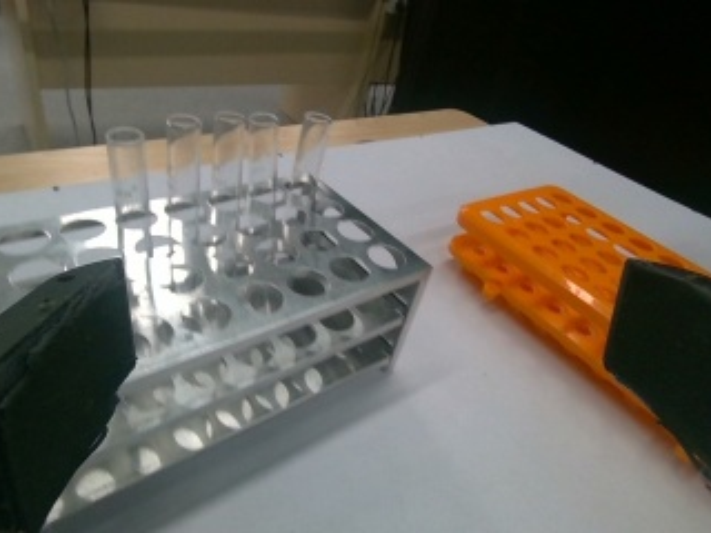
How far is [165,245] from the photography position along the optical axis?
0.665 feet

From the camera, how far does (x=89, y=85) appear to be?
134.7cm

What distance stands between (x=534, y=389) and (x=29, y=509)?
0.277 m

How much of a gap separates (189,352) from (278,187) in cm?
12.6

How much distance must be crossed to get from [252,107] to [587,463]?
2375 mm

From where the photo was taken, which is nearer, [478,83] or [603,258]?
[603,258]

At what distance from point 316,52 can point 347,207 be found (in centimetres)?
167.7

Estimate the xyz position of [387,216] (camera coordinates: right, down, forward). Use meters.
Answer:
(0.026, -0.043, 0.414)

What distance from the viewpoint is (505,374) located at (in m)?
0.295

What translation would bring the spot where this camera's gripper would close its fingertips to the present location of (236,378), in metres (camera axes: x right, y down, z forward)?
(-0.049, 0.043, 0.079)

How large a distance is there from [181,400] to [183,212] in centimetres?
9.3

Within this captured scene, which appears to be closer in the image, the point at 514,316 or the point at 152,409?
the point at 152,409

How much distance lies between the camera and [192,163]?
219 mm

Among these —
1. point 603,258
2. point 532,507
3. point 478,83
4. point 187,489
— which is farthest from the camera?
point 478,83

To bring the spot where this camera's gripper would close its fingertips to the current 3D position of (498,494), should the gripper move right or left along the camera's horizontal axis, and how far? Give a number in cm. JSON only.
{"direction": "right", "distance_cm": 6.5}

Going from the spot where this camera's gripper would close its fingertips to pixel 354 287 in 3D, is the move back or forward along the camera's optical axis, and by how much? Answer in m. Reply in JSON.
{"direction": "forward", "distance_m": 0.096}

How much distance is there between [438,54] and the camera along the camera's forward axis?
1.473m

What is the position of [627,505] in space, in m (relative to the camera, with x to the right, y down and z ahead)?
(0.131, 0.115, 0.242)

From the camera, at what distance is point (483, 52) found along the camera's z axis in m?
1.448

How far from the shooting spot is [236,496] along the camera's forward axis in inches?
7.80

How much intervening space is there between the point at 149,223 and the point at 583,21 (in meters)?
1.316

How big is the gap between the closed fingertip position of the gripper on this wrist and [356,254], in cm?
11.7

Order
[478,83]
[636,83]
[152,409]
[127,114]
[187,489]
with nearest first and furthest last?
1. [152,409]
2. [187,489]
3. [636,83]
4. [478,83]
5. [127,114]

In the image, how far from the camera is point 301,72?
1.770 m

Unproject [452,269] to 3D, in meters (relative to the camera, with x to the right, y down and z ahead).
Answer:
(0.072, 0.002, 0.372)

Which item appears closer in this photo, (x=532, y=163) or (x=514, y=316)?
(x=514, y=316)

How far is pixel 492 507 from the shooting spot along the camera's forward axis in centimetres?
22.4
